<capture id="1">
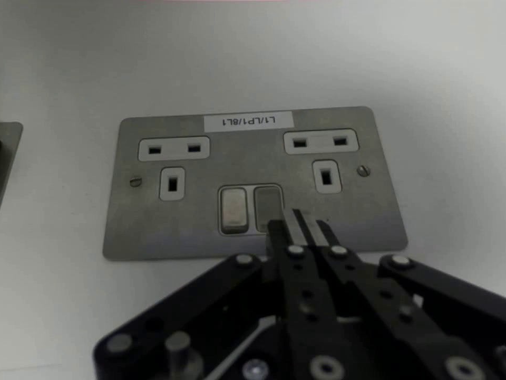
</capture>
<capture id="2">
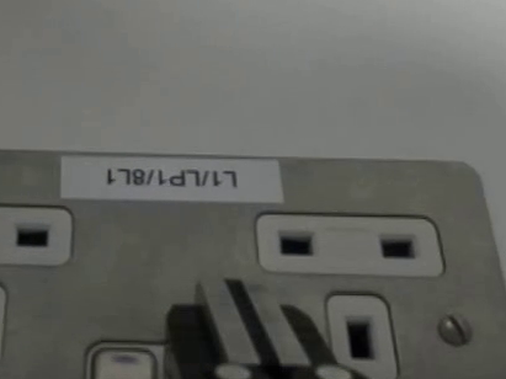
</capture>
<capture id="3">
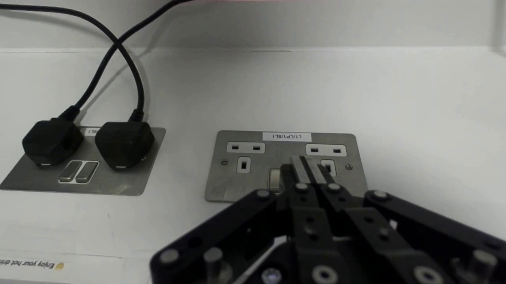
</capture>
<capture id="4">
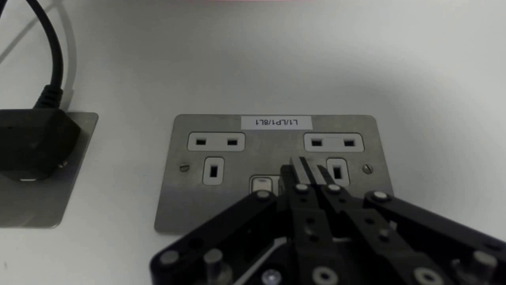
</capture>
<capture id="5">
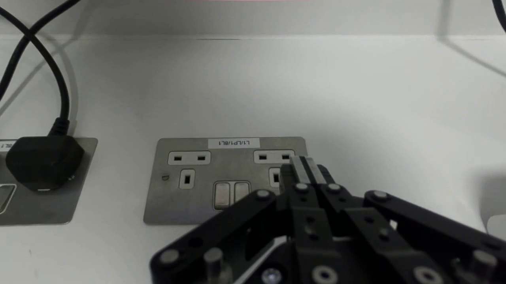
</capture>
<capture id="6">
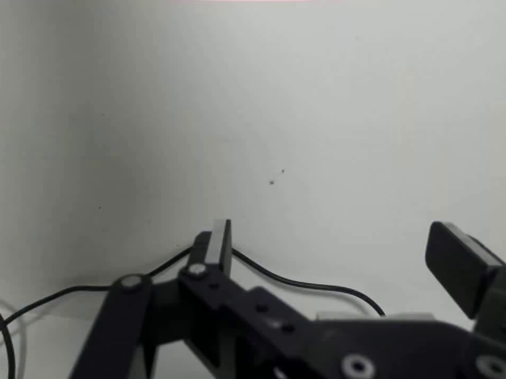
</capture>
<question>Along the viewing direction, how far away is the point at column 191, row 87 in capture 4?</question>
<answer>21.6 centimeters</answer>
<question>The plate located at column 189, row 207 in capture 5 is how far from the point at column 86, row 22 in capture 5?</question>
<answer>27.7 centimeters</answer>
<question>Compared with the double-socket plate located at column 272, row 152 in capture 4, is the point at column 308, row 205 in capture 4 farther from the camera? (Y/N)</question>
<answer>N</answer>
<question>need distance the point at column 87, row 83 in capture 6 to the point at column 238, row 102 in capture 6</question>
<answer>15.3 centimeters</answer>
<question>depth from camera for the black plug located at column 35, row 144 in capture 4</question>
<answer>16.6 centimeters</answer>
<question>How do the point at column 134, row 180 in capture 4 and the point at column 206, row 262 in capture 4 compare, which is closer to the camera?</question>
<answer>the point at column 206, row 262 in capture 4</answer>
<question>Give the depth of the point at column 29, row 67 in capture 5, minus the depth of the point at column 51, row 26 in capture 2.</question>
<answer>10.7 centimeters</answer>
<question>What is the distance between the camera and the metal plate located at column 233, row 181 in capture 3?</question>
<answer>25.6 centimeters</answer>
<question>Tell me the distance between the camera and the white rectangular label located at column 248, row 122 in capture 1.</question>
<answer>20.8 centimeters</answer>
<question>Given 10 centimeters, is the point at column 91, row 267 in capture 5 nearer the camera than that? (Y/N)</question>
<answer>N</answer>
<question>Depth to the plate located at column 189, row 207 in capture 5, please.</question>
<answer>23.1 centimeters</answer>
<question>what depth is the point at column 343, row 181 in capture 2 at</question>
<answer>20.5 centimeters</answer>
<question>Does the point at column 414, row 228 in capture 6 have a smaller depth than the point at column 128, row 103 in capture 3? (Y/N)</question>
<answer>N</answer>
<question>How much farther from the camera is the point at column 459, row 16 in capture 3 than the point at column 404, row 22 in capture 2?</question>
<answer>10.9 centimeters</answer>
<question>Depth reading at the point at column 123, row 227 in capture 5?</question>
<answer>22.2 centimeters</answer>
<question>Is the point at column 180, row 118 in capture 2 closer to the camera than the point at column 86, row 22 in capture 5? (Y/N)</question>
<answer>Y</answer>
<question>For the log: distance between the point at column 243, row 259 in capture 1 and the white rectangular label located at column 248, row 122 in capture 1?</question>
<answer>10.8 centimeters</answer>
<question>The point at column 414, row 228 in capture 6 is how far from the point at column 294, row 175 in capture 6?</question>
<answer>15.7 centimeters</answer>
